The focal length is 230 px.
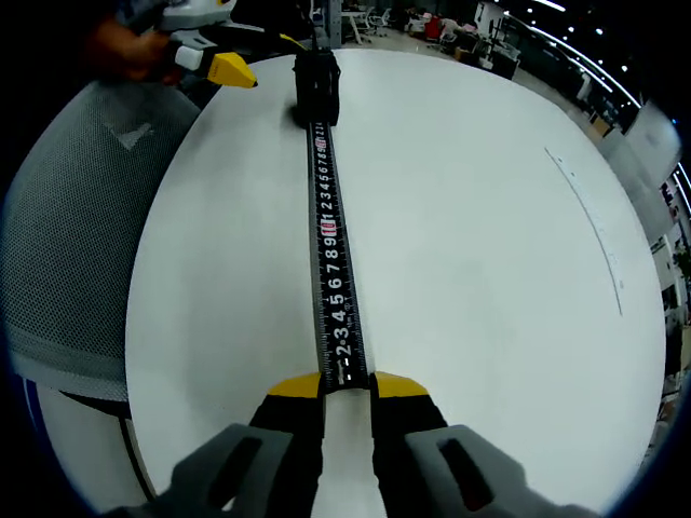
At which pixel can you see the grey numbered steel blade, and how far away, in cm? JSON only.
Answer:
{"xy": [330, 259], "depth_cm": 14.5}

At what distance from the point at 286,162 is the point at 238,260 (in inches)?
4.16

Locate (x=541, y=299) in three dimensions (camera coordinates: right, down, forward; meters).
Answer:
(0.169, 0.029, 0.147)

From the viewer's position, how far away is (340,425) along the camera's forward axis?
0.379 ft

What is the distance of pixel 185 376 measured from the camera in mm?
121

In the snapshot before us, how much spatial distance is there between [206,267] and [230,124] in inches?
8.41

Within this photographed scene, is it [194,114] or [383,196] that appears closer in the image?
[383,196]

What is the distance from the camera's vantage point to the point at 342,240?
152 millimetres

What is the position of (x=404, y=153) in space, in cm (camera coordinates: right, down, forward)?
(5.4, -11.3, 20.4)

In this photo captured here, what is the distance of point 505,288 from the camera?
151 mm

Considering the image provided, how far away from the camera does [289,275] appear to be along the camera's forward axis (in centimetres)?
15.3

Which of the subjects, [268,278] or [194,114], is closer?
[268,278]

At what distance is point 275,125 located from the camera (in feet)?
0.736

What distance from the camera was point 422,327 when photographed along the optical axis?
14.0 centimetres

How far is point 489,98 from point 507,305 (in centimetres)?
43.9

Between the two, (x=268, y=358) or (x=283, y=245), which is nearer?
(x=268, y=358)

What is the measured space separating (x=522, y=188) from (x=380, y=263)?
0.203 metres

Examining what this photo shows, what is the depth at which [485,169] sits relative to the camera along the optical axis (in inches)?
7.98
